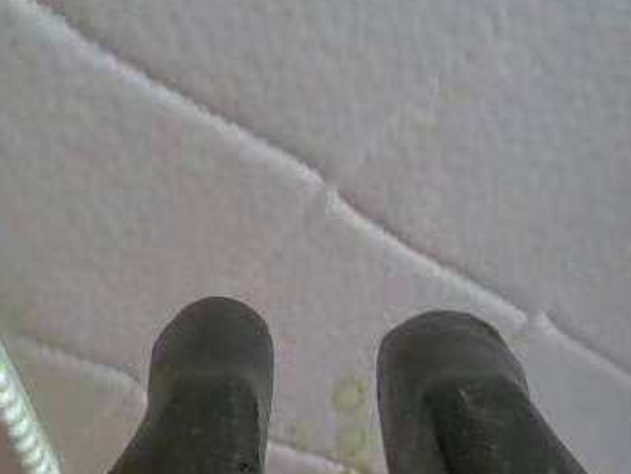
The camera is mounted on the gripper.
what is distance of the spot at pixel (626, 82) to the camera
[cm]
The depth is 22.9 centimetres.
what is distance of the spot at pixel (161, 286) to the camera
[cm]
The depth is 24.1 centimetres.
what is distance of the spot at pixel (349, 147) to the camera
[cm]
The depth is 22.2 centimetres.
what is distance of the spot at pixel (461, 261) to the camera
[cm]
The depth is 26.3 centimetres.
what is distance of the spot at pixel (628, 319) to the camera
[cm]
The depth is 30.4 centimetres.
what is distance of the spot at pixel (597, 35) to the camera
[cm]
The depth is 21.6 centimetres.
